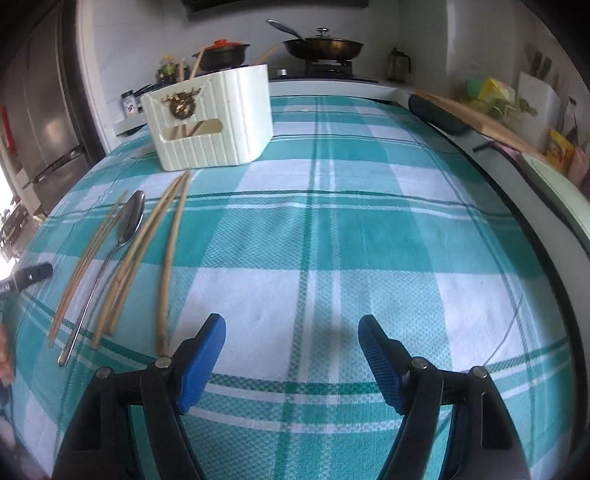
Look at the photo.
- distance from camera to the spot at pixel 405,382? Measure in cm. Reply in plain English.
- The distance between the lens and the spot at pixel 405,382 is 6.3 centimetres.
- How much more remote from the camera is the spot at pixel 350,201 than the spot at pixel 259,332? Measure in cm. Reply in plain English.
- The range offset of the spot at pixel 350,201 beyond the spot at pixel 259,332 is 7.7 centimetres.
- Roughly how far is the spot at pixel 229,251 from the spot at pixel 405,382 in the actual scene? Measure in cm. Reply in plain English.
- From the spot at pixel 229,251 to the spot at pixel 405,382 it is 15.1 centimetres.
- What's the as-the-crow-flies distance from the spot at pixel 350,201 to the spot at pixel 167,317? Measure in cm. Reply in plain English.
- Between the spot at pixel 350,201 and the spot at pixel 167,317, the distance is 18.5 centimetres.
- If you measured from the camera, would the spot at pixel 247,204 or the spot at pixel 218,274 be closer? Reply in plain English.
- In the depth comparison of the spot at pixel 247,204 and the spot at pixel 218,274, the closer one is the spot at pixel 218,274.
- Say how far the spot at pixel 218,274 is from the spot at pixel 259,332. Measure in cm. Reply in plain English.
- The distance from the spot at pixel 218,274 to the spot at pixel 259,332 is 5.6 centimetres.
